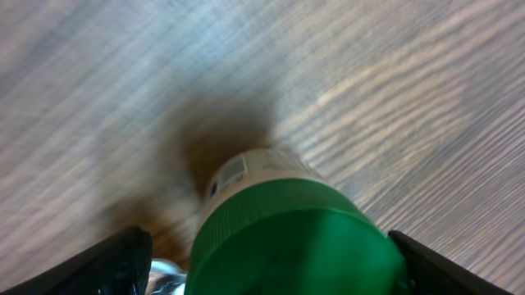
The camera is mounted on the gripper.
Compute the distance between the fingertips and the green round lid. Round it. It measures 3 centimeters.
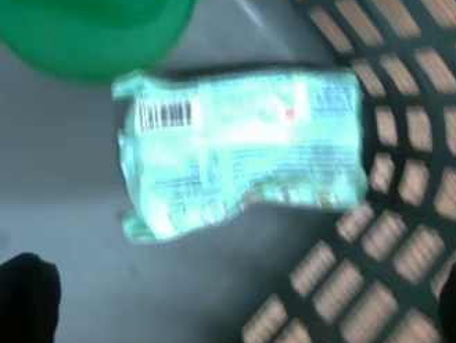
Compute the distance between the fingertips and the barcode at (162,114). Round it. It measures 12 centimeters.
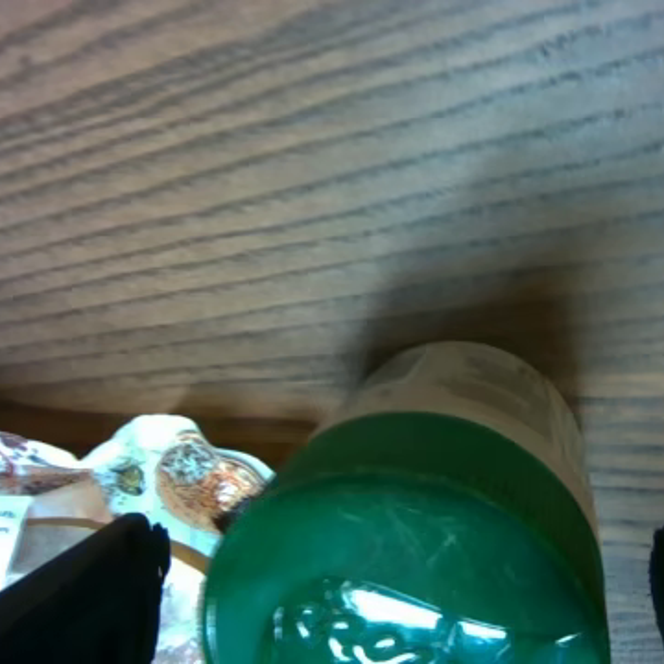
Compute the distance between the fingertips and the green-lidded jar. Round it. It measures 1 centimeter.
